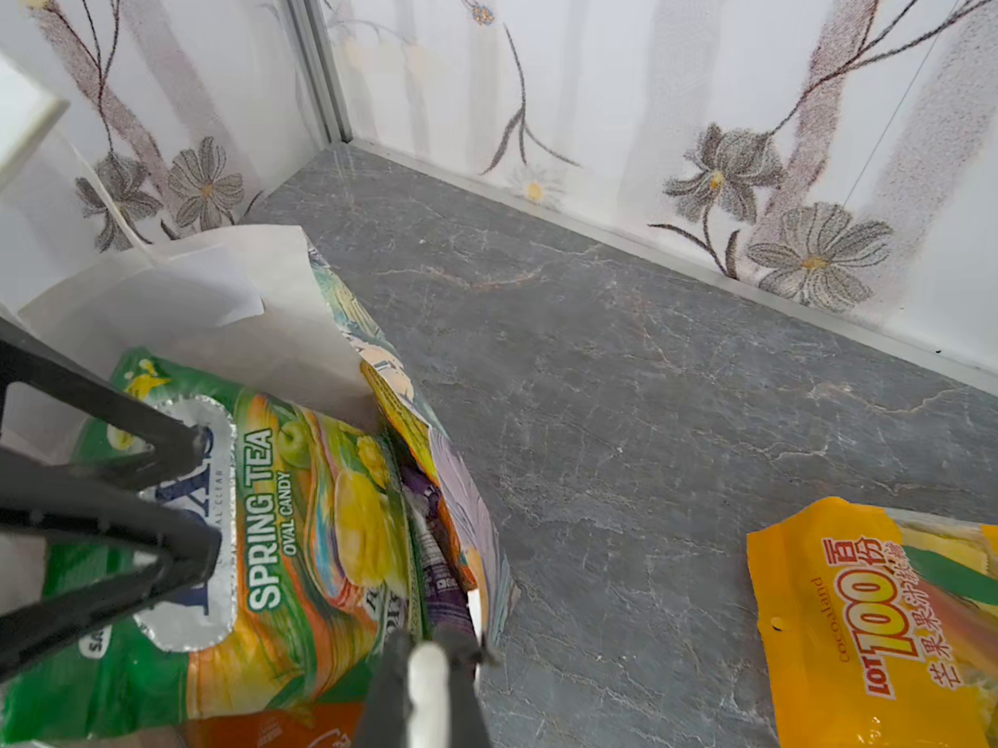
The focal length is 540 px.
Query: Relative to the green packet at (x=275, y=636), is the camera's pointing error a rightward one?
Result: Yes
Query: Suppose this picture is shown in a mirrored, selfie-style preview. Does the green packet at (x=275, y=636) appear on the right or left side of the orange chip packet at (x=955, y=643)?
Result: Right
Query: Which direction in the picture, left or right, would the orange chip packet at (x=955, y=643) travel if it were pushed directly toward the gripper?
Result: Left
